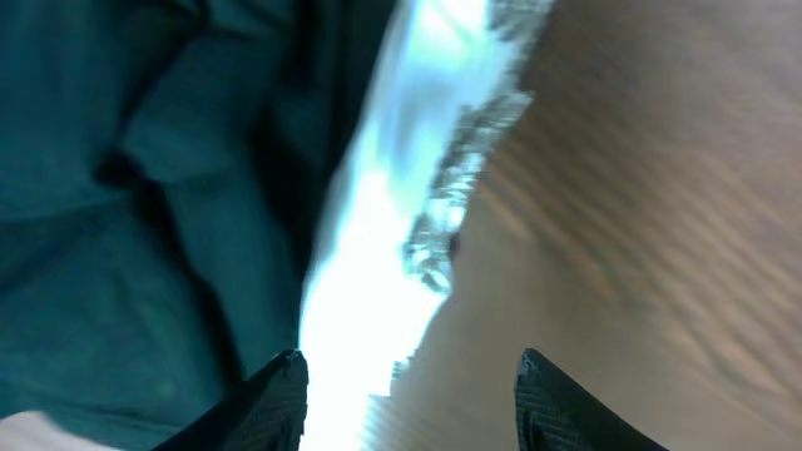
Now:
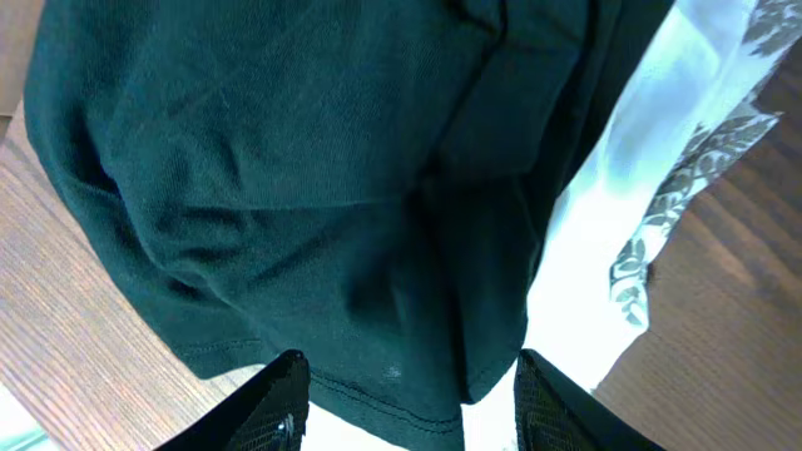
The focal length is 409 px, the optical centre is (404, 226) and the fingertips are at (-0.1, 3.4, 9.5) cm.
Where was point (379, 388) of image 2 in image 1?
[155, 410]
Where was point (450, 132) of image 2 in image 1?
[134, 124]
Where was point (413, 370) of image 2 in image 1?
[188, 384]
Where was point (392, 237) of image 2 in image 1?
[120, 249]
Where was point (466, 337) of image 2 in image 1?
[236, 338]
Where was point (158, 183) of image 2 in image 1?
out of view
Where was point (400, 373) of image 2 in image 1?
[173, 390]
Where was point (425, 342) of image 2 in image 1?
[191, 349]
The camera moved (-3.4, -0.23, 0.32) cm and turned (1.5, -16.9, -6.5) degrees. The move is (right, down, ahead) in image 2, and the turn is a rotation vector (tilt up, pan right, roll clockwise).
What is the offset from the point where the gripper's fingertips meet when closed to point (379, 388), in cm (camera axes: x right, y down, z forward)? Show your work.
Same point in image 1: (155, 410)
Lens distortion: small
Without the rotation = (155, 410) rotated by (-1.5, 16.9, 6.5) degrees = (280, 379)
Shift in x = 280 − 379 = -99 px
Pixels from centre = 280 − 404 = -124 px
Depth = (focal length × move right − pixels from centre × move ahead) / shift = (409 × (-3.4) − (-124) × 0.32) / (-99) = (-1390.6 − (-39.68)) / (-99) = -1350.92 / (-99) = 13.6 cm
Right of the camera = (x − centre x) × depth / focal length = (379 − 404) × 13.6 / 409 = -0.8 cm
Down from the camera = (y − centre y) × depth / focal length = (388 − 226) × 13.6 / 409 = 5.4 cm
Offset = (right, down, depth) − fingertips = (-0.8, 5.4, 13.6) − (-0.1, 3.4, 9.5) = (-0.7, 2.0, 4.1) cm
Between the fingers? no
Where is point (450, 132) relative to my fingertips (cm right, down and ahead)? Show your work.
Same point in image 1: (134, 124)
Lens distortion: small
Without the rotation = (134, 124) rotated by (-1.5, 16.9, 6.5) degrees = (294, 128)
Shift in x = 294 − 450 = -156 px
Pixels from centre = 294 − 404 = -110 px
Depth = (focal length × move right − pixels from centre × move ahead) / shift = (409 × (-3.4) − (-110) × 0.32) / (-156) = (-1390.6 − (-35.2)) / (-156) = -1355.4 / (-156) = 8.7 cm
Right of the camera = (x − centre x) × depth / focal length = (450 − 404) × 8.7 / 409 = 1.0 cm
Down from the camera = (y − centre y) × depth / focal length = (132 − 226) × 8.7 / 409 = -2.0 cm
Offset = (right, down, depth) − fingertips = (1.0, -2.0, 8.7) − (-0.1, 3.4, 9.5) = (1.1, -5.4, -0.8) cm
Between the fingers? no
